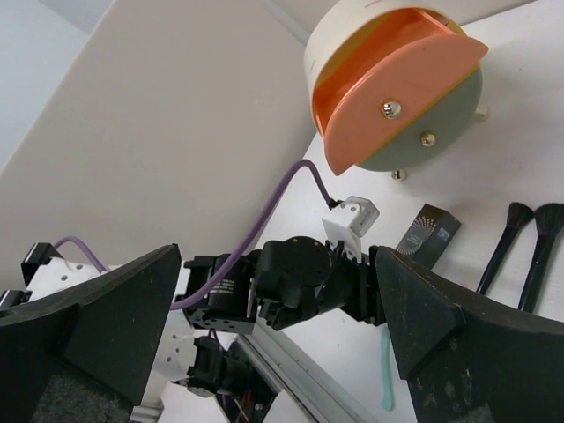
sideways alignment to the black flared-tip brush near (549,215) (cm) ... right by 30
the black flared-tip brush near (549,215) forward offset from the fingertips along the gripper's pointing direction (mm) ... 165
